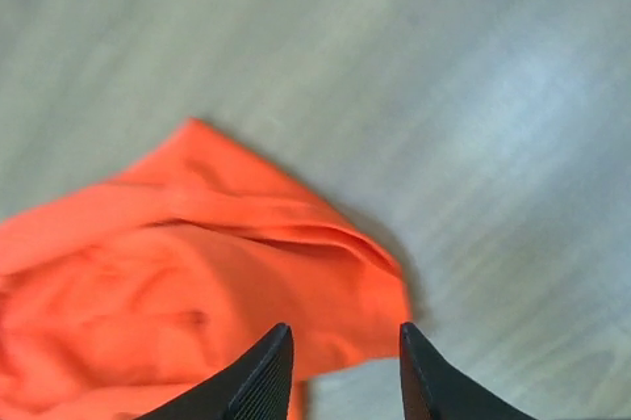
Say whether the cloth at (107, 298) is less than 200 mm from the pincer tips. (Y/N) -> Y
